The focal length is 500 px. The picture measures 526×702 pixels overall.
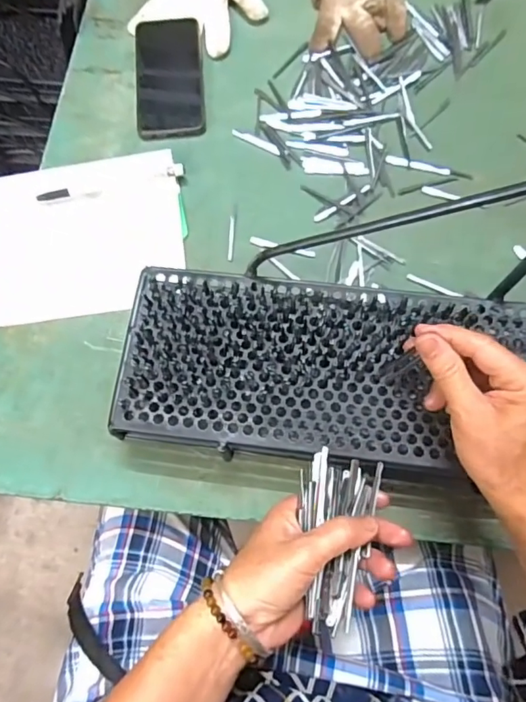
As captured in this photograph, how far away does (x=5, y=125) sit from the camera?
3.516ft

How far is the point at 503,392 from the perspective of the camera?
1.039 feet

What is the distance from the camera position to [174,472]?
443mm

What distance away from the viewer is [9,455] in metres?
0.45

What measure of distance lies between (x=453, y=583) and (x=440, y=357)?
23.5cm

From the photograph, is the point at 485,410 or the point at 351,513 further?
the point at 351,513

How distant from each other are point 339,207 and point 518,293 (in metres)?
0.20

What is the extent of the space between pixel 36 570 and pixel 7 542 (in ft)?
0.27

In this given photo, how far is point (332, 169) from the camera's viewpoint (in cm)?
54.0

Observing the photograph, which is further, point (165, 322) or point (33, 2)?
point (33, 2)

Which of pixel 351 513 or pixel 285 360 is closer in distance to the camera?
pixel 351 513

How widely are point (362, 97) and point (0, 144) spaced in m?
0.90

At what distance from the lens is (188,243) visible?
51.9 cm

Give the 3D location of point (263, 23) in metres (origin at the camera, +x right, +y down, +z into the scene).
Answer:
(0.000, -0.404, 0.614)

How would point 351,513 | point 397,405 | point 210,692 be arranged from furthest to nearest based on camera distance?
point 397,405 → point 351,513 → point 210,692

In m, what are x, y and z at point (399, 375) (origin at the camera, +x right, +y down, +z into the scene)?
(0.108, 0.019, 0.392)

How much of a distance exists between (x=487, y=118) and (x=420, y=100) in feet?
0.26

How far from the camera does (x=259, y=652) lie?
303 mm

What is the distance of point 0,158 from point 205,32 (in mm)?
756

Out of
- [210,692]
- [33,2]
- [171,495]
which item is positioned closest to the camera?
[210,692]

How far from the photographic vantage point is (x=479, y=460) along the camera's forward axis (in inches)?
12.41

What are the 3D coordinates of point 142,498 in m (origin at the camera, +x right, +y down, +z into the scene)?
(-0.106, 0.131, 0.440)

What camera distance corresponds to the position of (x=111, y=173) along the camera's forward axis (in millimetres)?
534
